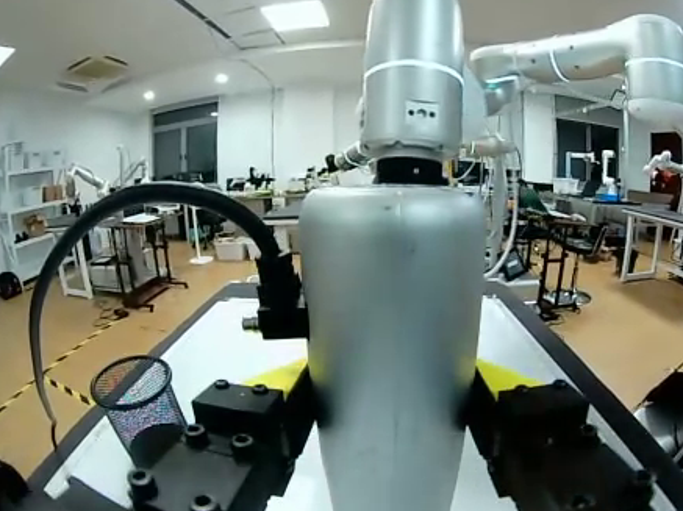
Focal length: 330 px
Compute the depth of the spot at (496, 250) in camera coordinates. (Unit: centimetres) 216.9 centimetres.
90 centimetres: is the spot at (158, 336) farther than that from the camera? Yes.
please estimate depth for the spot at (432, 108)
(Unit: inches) 10.0 inches.
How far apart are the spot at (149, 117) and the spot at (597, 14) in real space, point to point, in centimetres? 730.6 centimetres.
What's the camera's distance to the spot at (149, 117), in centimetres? 546.6 centimetres.
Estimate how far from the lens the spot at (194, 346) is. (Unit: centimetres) 49.4 centimetres.
